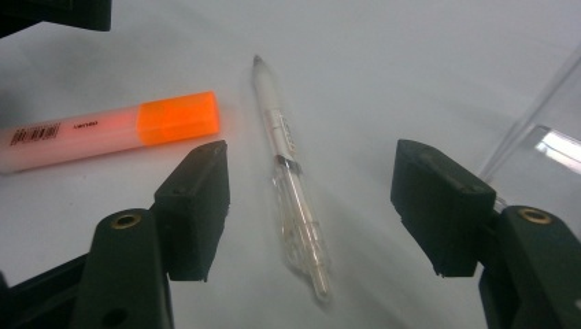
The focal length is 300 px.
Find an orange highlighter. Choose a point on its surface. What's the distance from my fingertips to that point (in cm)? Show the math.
Where the fingertips would meet: pixel (313, 181), depth: about 11.2 cm
Orange highlighter: pixel (108, 129), depth: about 15.0 cm
Forward = object depth - fingertip depth = 15.0 - 11.2 = 3.8 cm
Right of the fingertips: about -10.1 cm
Down from the fingertips: about -2.4 cm
Total distance = sqrt(forward^2 + right^2 + down^2) = sqrt(3.8^2 + (-10.1)^2 + (-2.4)^2) = 11.1 cm
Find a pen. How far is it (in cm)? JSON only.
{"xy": [291, 178], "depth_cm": 14.5}
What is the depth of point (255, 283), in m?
0.119
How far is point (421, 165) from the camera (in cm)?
8.4
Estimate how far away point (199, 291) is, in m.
0.118
